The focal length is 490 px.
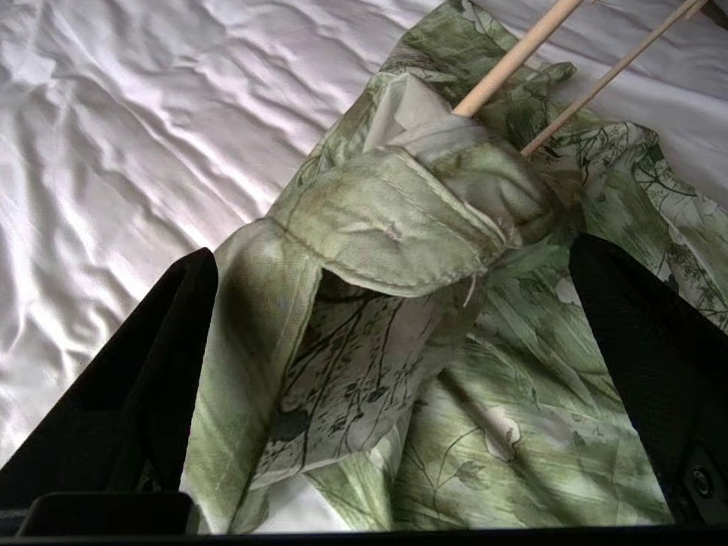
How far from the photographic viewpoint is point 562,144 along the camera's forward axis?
0.429m

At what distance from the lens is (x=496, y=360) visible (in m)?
0.361

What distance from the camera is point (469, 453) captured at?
1.080 ft

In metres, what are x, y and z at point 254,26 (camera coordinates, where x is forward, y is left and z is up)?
(0.502, 0.113, 0.254)

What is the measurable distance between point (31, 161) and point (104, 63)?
5.03 inches

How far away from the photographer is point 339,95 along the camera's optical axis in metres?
0.469

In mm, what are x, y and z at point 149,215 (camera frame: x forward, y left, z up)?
(408, 181, 48)

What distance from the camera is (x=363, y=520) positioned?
306 millimetres

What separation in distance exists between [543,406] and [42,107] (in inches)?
19.88

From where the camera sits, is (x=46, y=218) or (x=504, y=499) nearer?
(x=504, y=499)

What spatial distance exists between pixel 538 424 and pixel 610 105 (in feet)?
1.060

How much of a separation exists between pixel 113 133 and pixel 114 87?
0.192ft

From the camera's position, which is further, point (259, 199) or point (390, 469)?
point (259, 199)

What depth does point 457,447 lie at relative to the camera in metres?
0.331

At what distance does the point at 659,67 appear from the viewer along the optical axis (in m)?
0.501

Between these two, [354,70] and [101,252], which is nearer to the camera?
[101,252]

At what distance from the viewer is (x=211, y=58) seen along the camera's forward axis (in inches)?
19.11
